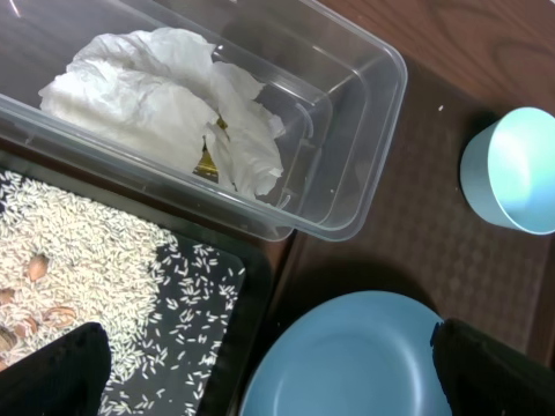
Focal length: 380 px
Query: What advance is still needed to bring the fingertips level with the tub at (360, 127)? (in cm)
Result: 19.7 centimetres from the fingertips.
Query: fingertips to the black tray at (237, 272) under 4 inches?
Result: No
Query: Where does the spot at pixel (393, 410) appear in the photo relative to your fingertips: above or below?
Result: In the photo, the spot at pixel (393, 410) is below the fingertips.
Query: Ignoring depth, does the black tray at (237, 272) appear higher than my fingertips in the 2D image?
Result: Yes.
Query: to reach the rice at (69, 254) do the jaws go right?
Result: No
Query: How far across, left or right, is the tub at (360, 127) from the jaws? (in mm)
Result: Roughly 66 millimetres to the right for the tub at (360, 127).
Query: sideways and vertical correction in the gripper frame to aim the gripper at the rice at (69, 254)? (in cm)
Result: To line the gripper up with the rice at (69, 254) in its own frame, it should move 13.8 centimetres to the left and 7.2 centimetres down.
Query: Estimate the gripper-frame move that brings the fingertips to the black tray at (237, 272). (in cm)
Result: The hand-frame displacement from the fingertips to the black tray at (237, 272) is 2.4 centimetres to the left, 10.4 centimetres down and 17.4 centimetres forward.
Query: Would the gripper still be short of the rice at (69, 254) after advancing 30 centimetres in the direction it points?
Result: No
